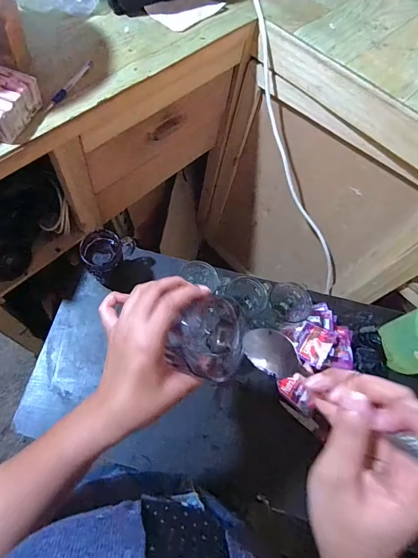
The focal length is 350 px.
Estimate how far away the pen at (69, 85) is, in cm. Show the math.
Edges: (47, 109), (92, 64)
Actual size across the line of sight ≈ 10.7 cm
Apparent size = sqrt((92 - 47)^2 + (109 - 64)^2) = 64 px
Distance = focal length * actual size / apparent size = 350 * 10.7 / 64 = 58.5 cm
